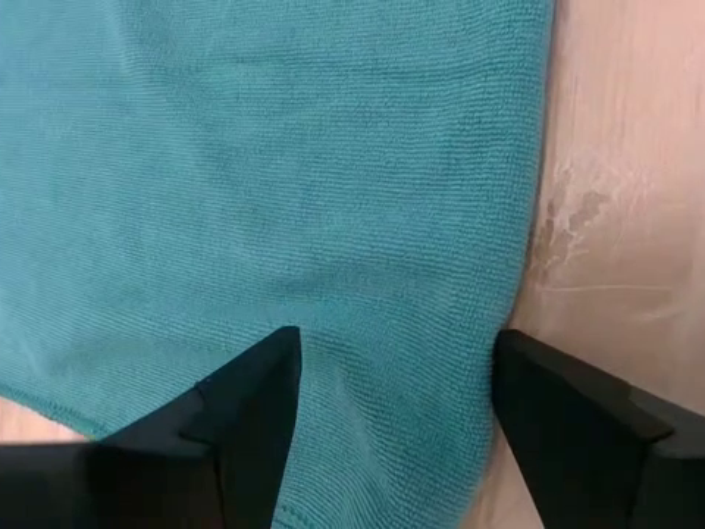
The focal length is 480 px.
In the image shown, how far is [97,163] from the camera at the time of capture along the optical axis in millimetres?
159

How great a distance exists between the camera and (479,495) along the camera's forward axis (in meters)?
0.10

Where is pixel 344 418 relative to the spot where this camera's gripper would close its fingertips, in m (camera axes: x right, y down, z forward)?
(-0.013, 0.016, 0.004)

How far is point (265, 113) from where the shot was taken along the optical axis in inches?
5.08

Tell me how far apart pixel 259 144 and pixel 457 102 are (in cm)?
5.5

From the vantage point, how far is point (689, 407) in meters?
0.08

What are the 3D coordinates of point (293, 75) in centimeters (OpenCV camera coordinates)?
(-1.6, -4.9, 12.5)

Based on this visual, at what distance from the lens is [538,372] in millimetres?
84

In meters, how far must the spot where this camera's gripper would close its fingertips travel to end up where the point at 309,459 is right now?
0.04

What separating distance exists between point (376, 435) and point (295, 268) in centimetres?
4.5

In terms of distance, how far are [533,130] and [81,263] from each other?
0.15 m

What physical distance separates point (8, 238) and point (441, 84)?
16.9 cm

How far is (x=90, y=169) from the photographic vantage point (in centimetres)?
16.0

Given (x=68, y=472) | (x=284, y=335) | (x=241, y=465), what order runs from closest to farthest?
(x=68, y=472)
(x=241, y=465)
(x=284, y=335)

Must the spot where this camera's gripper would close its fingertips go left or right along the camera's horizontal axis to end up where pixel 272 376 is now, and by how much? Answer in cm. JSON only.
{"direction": "left", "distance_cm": 2.5}

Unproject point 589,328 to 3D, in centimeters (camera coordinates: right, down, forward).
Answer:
(4.6, 1.2, 9.1)

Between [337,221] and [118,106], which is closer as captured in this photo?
[337,221]

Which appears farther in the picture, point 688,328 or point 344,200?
point 344,200

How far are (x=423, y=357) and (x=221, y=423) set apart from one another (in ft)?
0.18

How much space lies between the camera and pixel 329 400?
0.12m

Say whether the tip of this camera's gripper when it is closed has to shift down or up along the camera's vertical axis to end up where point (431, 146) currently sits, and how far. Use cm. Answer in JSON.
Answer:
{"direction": "up", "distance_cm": 4.7}

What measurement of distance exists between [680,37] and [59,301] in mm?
187

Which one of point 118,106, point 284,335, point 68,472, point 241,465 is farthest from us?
point 118,106

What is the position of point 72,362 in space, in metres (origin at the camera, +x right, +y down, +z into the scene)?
(-0.095, 0.033, 0.161)

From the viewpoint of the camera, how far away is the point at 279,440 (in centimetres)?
8.7

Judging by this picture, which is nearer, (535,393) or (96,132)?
(535,393)

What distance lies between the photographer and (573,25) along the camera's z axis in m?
0.09
